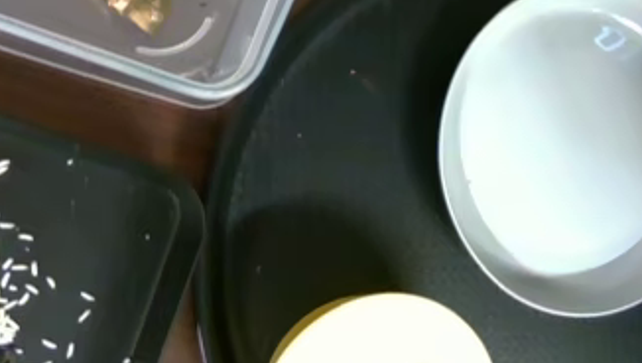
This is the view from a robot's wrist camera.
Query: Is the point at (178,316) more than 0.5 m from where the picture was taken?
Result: No.
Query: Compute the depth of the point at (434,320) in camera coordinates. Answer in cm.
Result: It's 31.0 cm away.
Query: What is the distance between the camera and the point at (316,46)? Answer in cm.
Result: 33.3 cm.
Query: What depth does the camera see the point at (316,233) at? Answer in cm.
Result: Its depth is about 33.9 cm.
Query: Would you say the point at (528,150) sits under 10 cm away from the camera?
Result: No.
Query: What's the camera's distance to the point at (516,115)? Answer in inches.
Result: I'd estimate 14.1 in.
